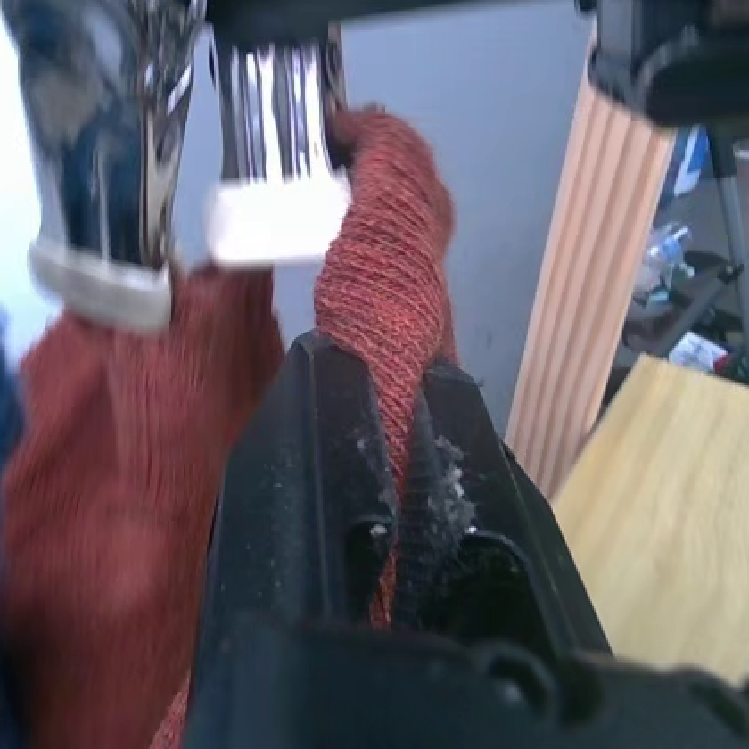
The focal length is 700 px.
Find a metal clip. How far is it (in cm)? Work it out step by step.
Location: (273, 161)
Edges: (277, 265), (281, 46)
Size in the image = sqrt((281 - 277)^2 + (265 - 46)^2) = 219 px
Physical size: about 3.3 cm
Depth = focal length * physical size / size in the image = 700 * 3.3 / 219 = 10.5 cm
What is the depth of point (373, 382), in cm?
7.4
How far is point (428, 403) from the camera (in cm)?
7.5
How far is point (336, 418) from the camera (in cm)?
6.9
